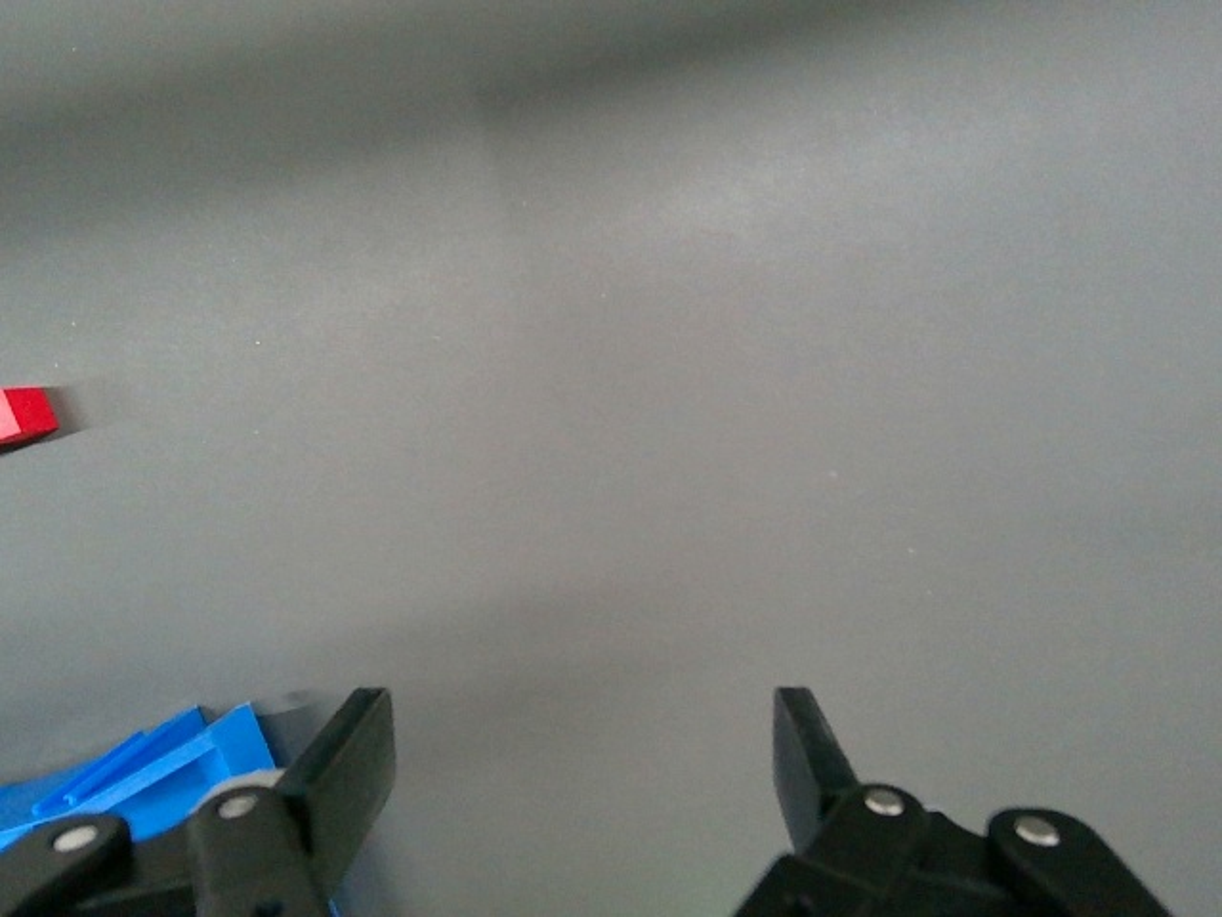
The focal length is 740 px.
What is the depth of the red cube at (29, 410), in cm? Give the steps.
Physical size: about 4.2 cm
Edge pixels: (29, 388), (29, 440)
Size in the image = 440 - 388 = 52 px
Distance = focal length * physical size / size in the image = 740 * 4.2 / 52 = 59.8 cm
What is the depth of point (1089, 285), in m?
0.540
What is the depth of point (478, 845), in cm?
63.0
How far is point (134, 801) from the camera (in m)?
0.594
